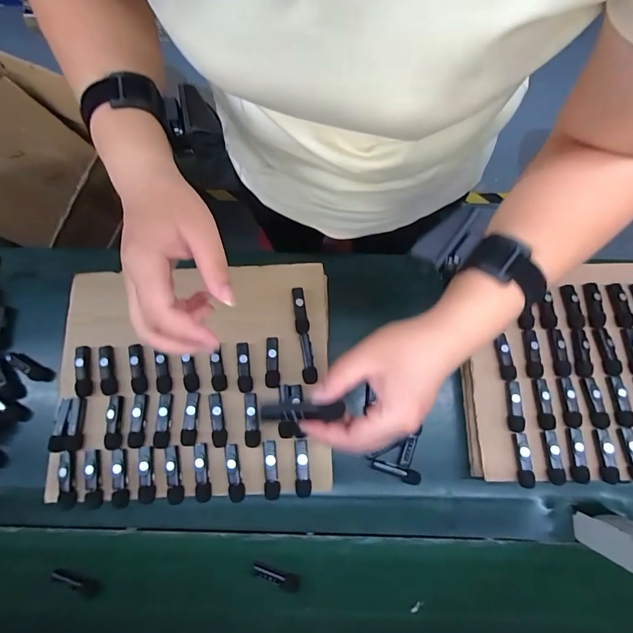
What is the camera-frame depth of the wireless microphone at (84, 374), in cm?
47.4
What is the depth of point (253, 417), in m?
0.45
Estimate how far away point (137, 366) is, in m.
0.47
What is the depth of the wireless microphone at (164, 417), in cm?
45.5
